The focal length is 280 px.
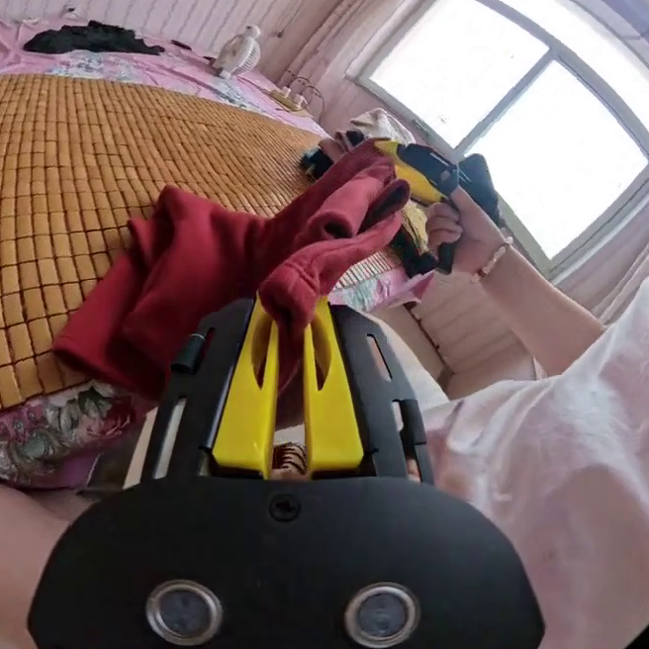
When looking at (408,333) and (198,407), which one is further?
(408,333)

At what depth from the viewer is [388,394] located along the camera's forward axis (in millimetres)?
82

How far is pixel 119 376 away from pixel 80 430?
77 mm

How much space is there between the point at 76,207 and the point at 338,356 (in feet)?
1.434

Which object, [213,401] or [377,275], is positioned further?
[377,275]

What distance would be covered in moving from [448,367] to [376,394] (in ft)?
7.440

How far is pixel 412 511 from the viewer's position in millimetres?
51

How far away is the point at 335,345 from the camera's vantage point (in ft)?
0.313

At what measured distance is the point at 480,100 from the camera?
4.650 ft

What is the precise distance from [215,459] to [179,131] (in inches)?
30.52

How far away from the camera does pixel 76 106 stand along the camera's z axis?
13.03 inches

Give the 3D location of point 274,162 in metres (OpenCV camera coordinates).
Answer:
(-0.148, -0.499, 0.757)

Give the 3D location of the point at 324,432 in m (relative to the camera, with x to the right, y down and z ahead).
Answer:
(0.001, 0.029, 0.071)

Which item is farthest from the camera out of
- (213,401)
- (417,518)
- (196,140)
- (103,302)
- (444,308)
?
(444,308)

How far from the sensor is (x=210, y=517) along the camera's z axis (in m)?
0.046

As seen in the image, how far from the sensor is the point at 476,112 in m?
1.474

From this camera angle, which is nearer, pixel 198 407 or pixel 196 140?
pixel 198 407

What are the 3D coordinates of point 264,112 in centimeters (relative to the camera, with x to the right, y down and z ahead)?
(-25.5, -96.0, 100.8)

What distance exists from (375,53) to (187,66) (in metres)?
1.722

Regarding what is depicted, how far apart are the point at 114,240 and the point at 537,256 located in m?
2.263

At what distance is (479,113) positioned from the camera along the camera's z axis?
1467 mm

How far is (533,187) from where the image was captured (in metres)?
1.493

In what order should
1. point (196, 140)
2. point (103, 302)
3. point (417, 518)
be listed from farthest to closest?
point (196, 140) → point (103, 302) → point (417, 518)
